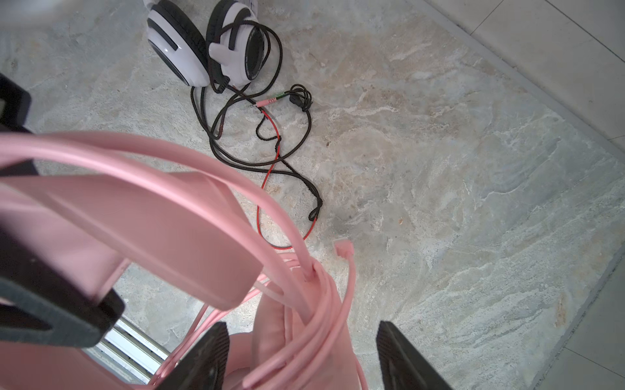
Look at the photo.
To get farther from the white-and-black headphones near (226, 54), which way should the gripper slide sideways in the camera's view, right or left?
A) left
B) right
B)
Would the test x > width / 2 evaluate to true for the ear cup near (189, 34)?
A) no
B) yes
A)
